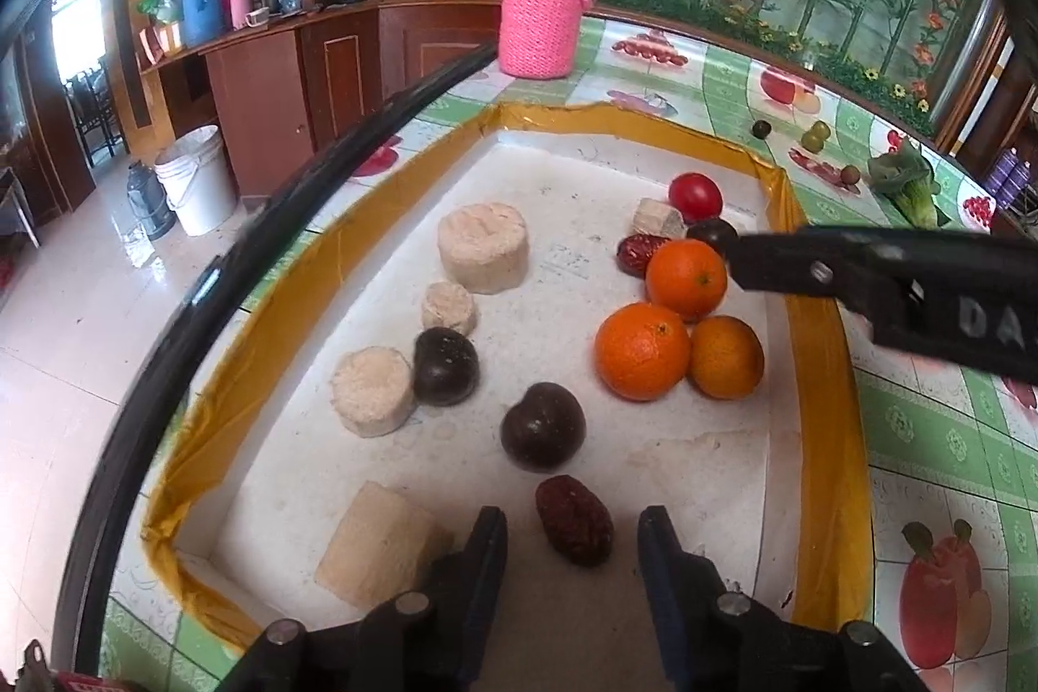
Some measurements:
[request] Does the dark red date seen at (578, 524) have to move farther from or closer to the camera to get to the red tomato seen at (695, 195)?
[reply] Farther
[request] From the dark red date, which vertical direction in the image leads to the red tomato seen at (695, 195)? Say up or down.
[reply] Up
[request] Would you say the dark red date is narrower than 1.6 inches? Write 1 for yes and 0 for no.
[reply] 1
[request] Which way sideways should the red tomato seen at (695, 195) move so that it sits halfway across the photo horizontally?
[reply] Left
